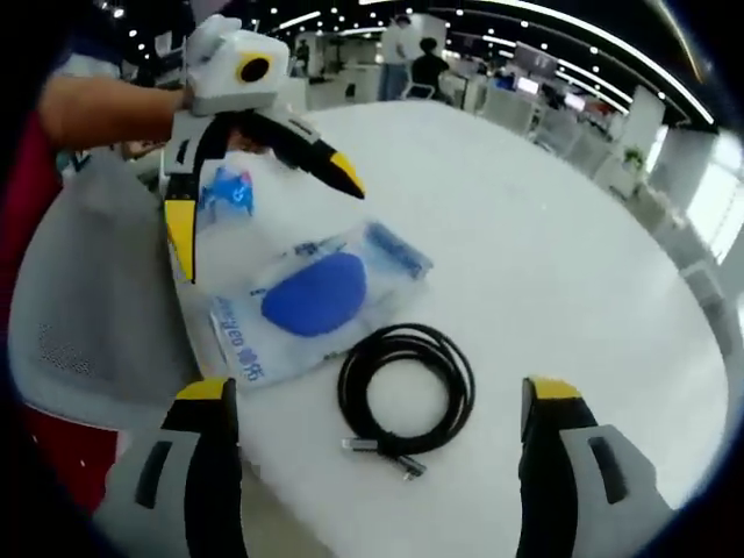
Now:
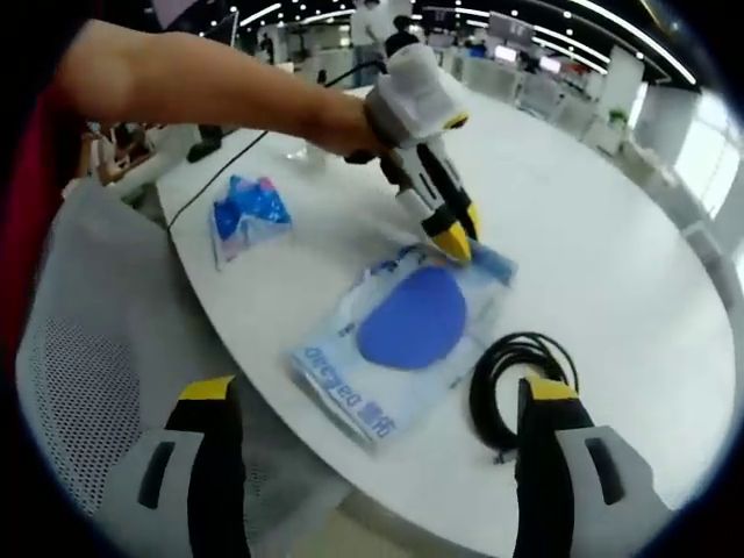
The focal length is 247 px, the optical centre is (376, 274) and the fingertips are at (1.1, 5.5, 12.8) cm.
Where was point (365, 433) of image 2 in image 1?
[239, 371]
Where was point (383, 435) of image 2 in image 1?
[251, 379]
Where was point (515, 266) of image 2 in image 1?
[428, 263]
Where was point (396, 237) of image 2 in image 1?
[330, 229]
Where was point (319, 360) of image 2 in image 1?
[225, 307]
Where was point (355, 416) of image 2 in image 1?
[234, 355]
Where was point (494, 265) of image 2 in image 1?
[406, 258]
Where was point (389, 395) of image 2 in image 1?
[268, 348]
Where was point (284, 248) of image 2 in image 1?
[240, 227]
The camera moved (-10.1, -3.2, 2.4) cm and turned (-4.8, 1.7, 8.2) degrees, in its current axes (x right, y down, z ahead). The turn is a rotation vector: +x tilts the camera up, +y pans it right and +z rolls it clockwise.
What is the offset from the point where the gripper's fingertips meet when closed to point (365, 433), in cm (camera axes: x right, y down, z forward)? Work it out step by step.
Match in image 1: (239, 371)
Lens distortion: too large to triangulate
Depth ≈ 15.1 cm
Right of the camera ≈ -0.8 cm
Down from the camera ≈ 11.4 cm
Offset = (right, down, depth) - fingertips = (-0.8, 11.4, 15.1) - (1.1, 5.5, 12.8) = (-1.9, 5.9, 2.3) cm
Between the fingers? no
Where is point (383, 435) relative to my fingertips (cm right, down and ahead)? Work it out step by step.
Match in image 1: (251, 379)
Lens distortion: too large to triangulate
Depth ≈ 15.5 cm
Right of the camera ≈ 0.5 cm
Down from the camera ≈ 11.9 cm
Offset = (right, down, depth) - fingertips = (0.5, 11.9, 15.5) - (1.1, 5.5, 12.8) = (-0.6, 6.4, 2.7) cm
Between the fingers? no
